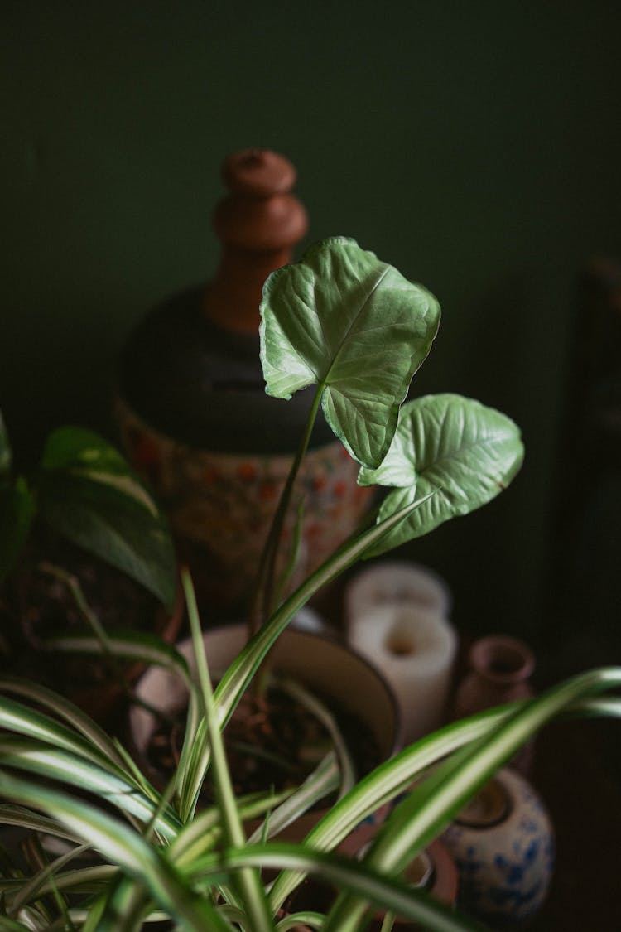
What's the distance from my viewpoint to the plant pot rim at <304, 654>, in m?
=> 0.700 metres
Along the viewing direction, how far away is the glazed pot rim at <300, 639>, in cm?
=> 69.8 centimetres
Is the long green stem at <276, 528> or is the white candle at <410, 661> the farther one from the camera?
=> the white candle
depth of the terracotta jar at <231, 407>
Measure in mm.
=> 709 millimetres
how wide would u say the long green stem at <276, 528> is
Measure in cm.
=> 0.4 centimetres
